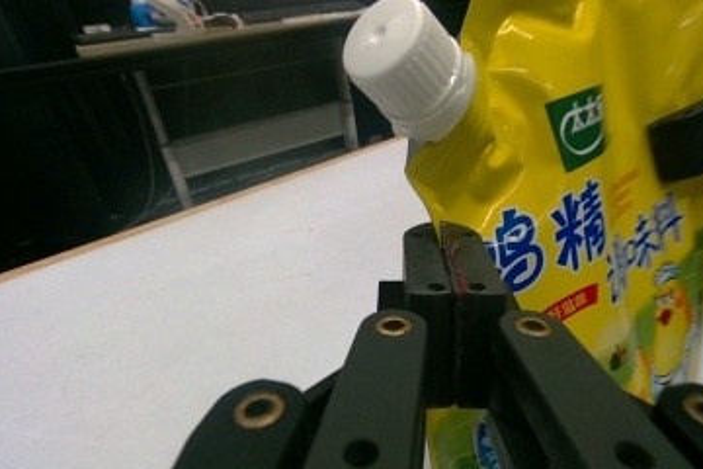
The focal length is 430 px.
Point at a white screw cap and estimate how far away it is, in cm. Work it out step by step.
Position in the image: (403, 61)
Edges: (373, 102), (448, 33)
Size in pixels = √((448 - 373)² + (102 - 33)²) = 102 px
True size ≈ 2.2 cm
Depth = focal length × true size / size in pixels = 430 × 2.2 / 102 = 9.3 cm
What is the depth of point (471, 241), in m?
0.104
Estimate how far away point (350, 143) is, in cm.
186.2
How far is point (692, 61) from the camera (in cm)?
13.9
